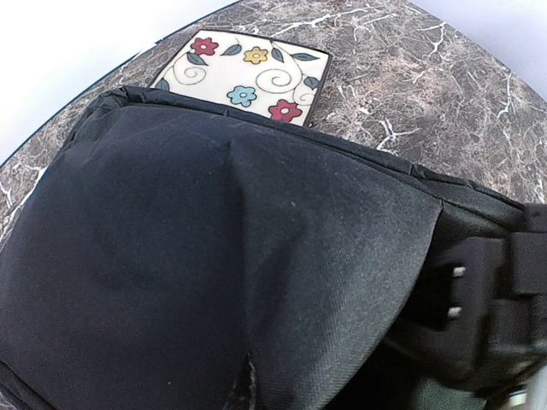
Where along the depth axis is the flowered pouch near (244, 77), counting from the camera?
35.2 centimeters or so.
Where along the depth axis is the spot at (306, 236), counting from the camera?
12.8 centimeters or so.
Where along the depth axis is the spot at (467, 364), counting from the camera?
7.9 centimeters or so.
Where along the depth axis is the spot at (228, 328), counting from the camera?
12.7 centimeters or so.
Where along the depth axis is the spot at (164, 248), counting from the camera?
15.1 centimeters or so.
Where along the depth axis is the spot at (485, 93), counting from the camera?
36.9 centimeters or so.
